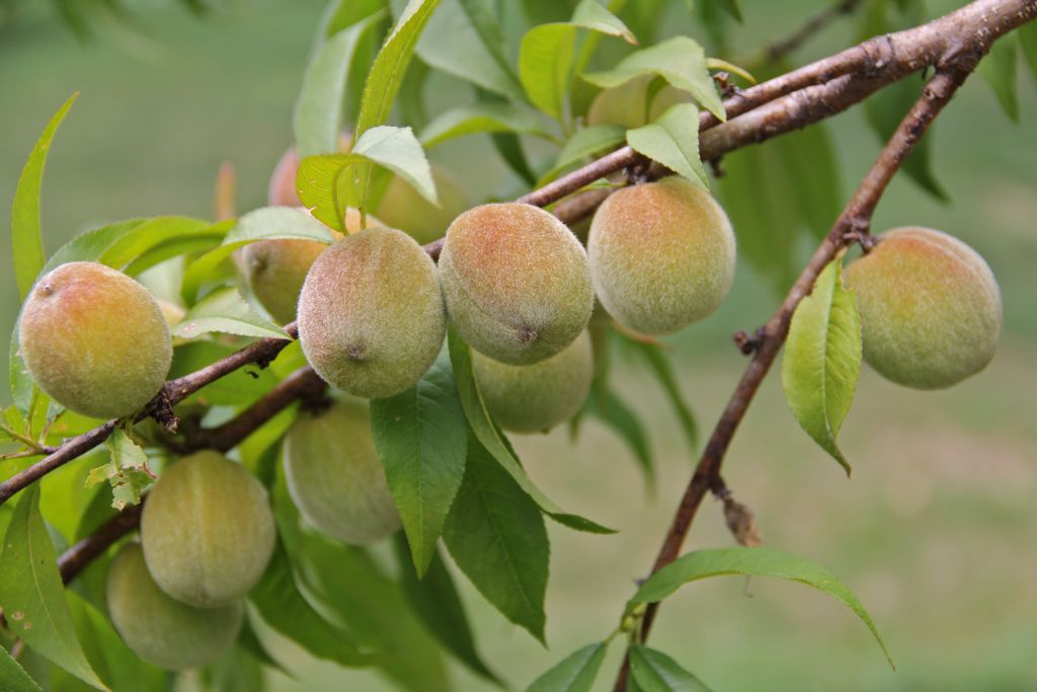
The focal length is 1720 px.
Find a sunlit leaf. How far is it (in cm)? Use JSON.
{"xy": [822, 360], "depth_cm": 45.9}
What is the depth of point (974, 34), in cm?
47.3
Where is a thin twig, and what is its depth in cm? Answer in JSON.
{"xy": [212, 440], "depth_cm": 50.1}
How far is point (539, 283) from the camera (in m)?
0.426
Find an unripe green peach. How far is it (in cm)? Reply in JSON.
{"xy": [372, 314], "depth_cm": 42.2}
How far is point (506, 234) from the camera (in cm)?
43.0
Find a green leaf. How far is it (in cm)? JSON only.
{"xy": [750, 566], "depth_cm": 45.6}
